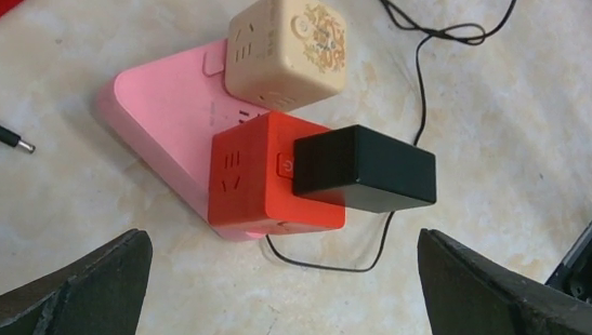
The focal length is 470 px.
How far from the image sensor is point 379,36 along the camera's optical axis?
436 millimetres

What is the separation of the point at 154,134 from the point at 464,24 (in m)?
0.371

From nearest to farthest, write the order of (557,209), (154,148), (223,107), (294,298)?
(154,148), (223,107), (294,298), (557,209)

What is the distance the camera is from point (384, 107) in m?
0.421

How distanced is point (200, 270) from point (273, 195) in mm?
102

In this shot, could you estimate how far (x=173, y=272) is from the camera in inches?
11.86

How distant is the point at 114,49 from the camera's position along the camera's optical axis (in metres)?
0.313

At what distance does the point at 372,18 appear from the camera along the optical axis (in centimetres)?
43.6

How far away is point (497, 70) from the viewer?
0.511 metres

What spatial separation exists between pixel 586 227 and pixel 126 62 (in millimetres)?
514

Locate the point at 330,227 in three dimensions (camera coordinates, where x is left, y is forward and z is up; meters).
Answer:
(-0.019, 0.266, -0.034)

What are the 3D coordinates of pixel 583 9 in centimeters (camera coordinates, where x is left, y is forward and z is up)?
(-37.9, 62.8, 20.9)

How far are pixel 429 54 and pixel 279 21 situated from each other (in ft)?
0.790

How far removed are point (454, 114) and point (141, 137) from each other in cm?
31.3

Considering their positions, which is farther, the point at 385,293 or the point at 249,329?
the point at 385,293

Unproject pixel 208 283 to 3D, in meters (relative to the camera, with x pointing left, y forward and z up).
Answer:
(0.059, 0.311, -0.078)

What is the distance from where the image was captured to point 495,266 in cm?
11.2

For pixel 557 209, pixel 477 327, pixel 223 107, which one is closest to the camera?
pixel 477 327

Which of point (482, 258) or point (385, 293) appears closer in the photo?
point (482, 258)

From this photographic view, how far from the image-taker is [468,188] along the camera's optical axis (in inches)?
17.76

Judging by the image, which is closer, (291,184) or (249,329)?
(291,184)

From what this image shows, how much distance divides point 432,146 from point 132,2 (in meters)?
0.283

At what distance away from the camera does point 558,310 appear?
0.085 meters
